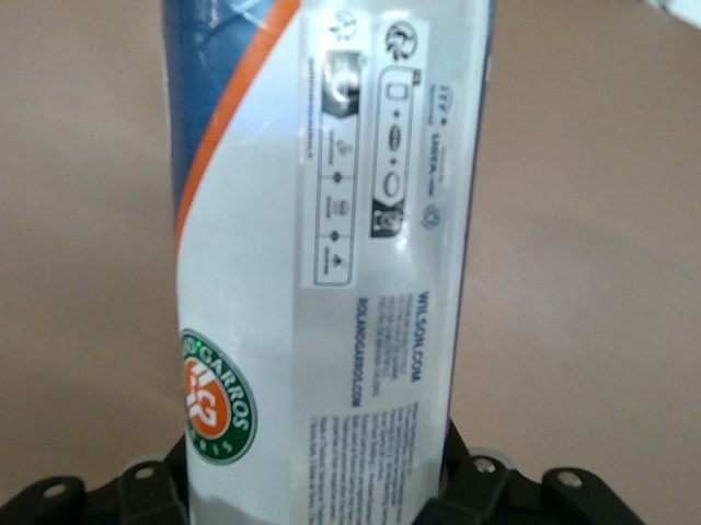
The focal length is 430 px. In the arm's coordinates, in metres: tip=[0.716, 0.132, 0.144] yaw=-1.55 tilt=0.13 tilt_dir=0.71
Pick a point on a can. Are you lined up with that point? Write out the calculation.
Can: pixel (329, 263)
Spot straight below the gripper: (352, 342)
Error right in the picture ≈ 0.013 m (as if seen from straight overhead; perspective puts the point's pixel left of the landing spot)
Error up in the picture ≈ 0.062 m
Picture right, in the arm's axes = (cos(yaw), sin(yaw)) = (cos(-1.55), sin(-1.55)) = (0.021, -1.000)
Picture up, in the arm's axes = (-sin(yaw), cos(yaw)) = (1.000, 0.021)
Move = error right · picture right + error up · picture up = 0.013 · (0.021, -1.000) + 0.062 · (1.000, 0.021) = (0.062, -0.012) m
New position = tip + move = (0.716, 0.132) + (0.062, -0.012) = (0.778, 0.120) m
Length of the move = √(0.062² + (-0.012)²) = 0.063 m
Lined up (within 0.02 m)? 0.063 ≥ 0.02, so no
